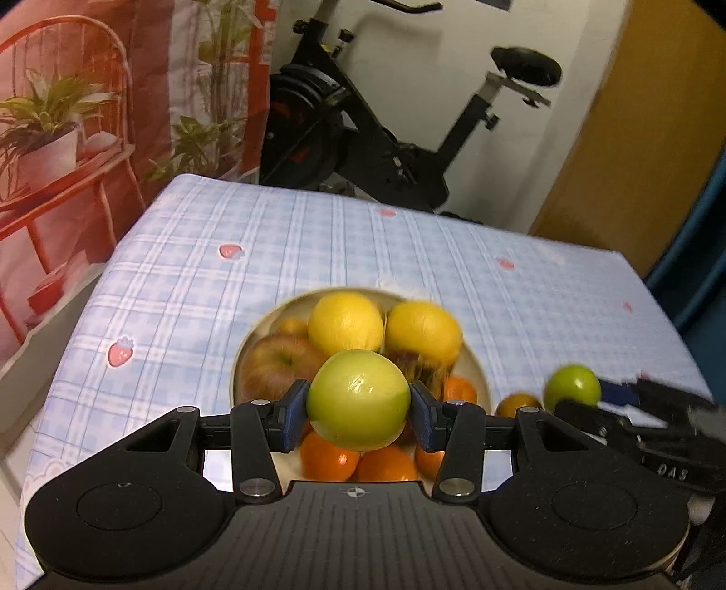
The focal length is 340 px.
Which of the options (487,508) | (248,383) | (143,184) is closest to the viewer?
(487,508)

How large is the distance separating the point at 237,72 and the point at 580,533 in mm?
1036

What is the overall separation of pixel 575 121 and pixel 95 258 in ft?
4.680

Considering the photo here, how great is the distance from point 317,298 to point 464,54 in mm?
1145

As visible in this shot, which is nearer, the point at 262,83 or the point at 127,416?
the point at 127,416

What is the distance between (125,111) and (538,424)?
0.819 m

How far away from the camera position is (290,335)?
215 mm

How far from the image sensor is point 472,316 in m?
0.348

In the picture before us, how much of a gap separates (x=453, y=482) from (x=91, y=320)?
320 millimetres

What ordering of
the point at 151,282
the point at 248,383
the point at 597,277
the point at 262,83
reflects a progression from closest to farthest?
1. the point at 248,383
2. the point at 151,282
3. the point at 597,277
4. the point at 262,83

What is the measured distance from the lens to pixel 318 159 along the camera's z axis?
109.3 cm

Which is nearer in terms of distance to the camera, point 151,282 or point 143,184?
point 151,282

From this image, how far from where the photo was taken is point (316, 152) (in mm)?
1080

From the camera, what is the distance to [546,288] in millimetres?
418

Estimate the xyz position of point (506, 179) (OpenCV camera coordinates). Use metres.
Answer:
(0.576, -0.489, 1.142)

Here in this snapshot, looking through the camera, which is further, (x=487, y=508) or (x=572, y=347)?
(x=572, y=347)

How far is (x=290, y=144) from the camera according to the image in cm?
107.1

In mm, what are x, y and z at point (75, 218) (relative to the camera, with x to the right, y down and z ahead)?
(-588, -186, 512)

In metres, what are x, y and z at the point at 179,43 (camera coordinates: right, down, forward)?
(-0.399, -0.598, 0.516)

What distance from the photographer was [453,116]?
1.070m

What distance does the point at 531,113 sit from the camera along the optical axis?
94.3cm

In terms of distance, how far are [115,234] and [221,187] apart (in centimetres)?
43.5

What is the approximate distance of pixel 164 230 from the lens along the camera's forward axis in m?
0.345
